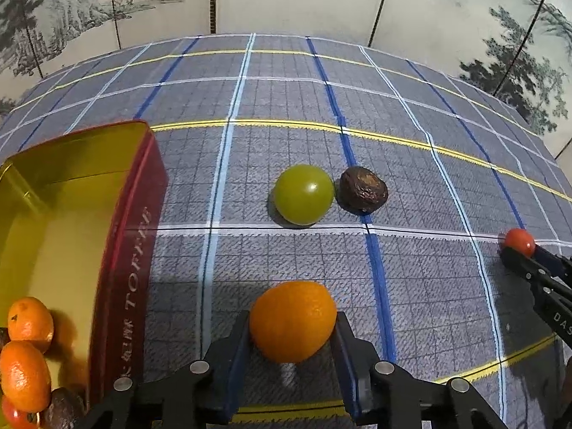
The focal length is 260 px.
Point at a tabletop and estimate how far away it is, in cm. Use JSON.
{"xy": [437, 200], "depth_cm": 19.6}
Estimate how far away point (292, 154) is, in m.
0.197
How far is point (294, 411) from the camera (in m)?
0.114
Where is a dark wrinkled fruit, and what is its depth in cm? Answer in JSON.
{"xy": [363, 194], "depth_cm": 16.0}
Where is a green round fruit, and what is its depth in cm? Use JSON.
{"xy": [304, 200], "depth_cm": 14.4}
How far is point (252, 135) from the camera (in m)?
0.204
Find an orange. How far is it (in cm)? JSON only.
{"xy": [292, 321], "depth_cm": 9.8}
